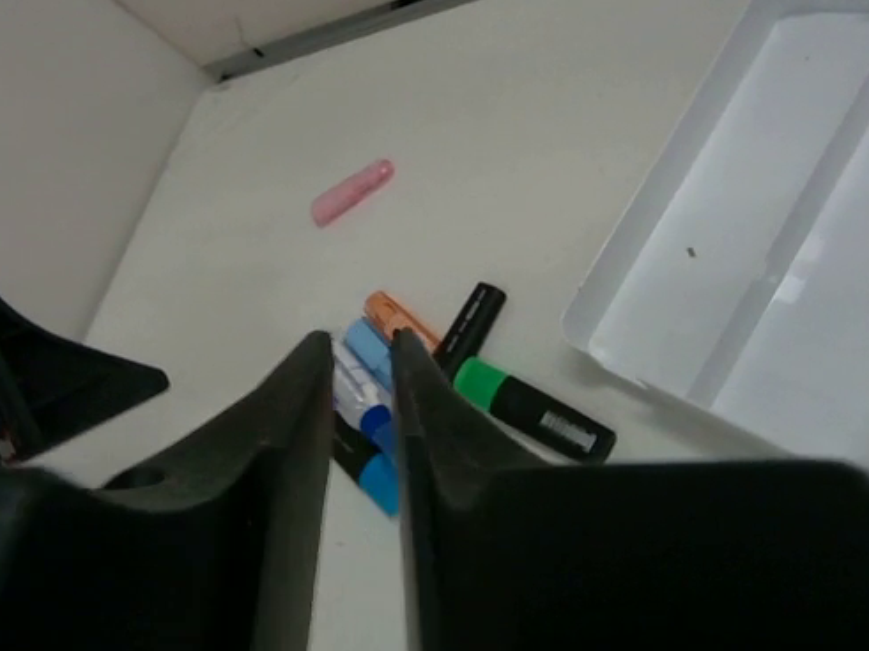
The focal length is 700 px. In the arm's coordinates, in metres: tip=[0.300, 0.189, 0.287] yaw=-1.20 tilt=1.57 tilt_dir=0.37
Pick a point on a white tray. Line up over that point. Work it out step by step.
White tray: at (767, 287)
Spot straight below the gripper: (727, 593)
Error right in the picture ≈ 0.064 m
Error up in the picture ≈ 0.132 m
Picture right, in the arm's axes = (cos(yaw), sin(yaw)) = (cos(-1.20), sin(-1.20)) = (0.362, -0.932)
Picture up, in the arm's axes = (-sin(yaw), cos(yaw)) = (0.932, 0.362)
Move = error right × picture right + error up × picture up = 0.064 × (0.362, -0.932) + 0.132 × (0.932, 0.362) = (0.146, -0.012) m
Goal = tip + move = (0.300, 0.189) + (0.146, -0.012) = (0.446, 0.177) m
Distance to move = √(0.146² + (-0.012)²) = 0.146 m
Lined up to begin with (within 0.02 m)? 0.146 ≥ 0.02, so no
